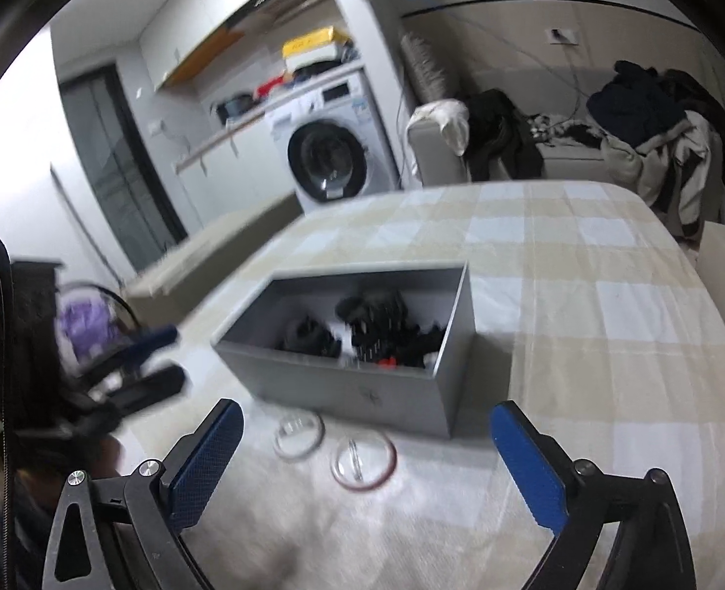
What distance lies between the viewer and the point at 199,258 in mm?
563

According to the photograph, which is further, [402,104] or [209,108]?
[209,108]

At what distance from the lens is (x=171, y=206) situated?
6.764 ft

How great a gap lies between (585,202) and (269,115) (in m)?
1.570

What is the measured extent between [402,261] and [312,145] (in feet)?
4.422

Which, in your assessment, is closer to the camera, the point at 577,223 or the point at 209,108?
the point at 577,223

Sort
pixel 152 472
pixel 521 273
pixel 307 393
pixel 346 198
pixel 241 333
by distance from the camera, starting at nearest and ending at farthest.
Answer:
1. pixel 152 472
2. pixel 307 393
3. pixel 241 333
4. pixel 521 273
5. pixel 346 198

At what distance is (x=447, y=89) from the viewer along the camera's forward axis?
1.153 meters

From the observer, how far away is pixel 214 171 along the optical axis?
1904 millimetres

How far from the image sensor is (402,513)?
0.136m

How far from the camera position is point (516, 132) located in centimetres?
99.6

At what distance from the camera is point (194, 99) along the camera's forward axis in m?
2.015

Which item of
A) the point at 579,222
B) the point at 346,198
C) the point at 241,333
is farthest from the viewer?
the point at 346,198

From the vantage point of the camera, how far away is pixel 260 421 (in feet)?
0.743

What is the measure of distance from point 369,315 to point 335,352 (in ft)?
0.165

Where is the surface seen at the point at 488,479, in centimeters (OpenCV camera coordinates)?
(7.0, 10.2, 13.6)

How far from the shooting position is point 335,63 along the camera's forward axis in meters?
1.206

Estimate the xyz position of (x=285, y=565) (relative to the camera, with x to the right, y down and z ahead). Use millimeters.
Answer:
(-47, 157, 121)

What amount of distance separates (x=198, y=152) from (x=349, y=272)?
225.1 cm

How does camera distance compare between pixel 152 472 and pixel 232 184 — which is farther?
pixel 232 184

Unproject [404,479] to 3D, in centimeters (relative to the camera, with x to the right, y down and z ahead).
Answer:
(2.4, 10.8, 15.4)

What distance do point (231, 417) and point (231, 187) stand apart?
2.205 m

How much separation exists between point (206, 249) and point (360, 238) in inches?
14.32
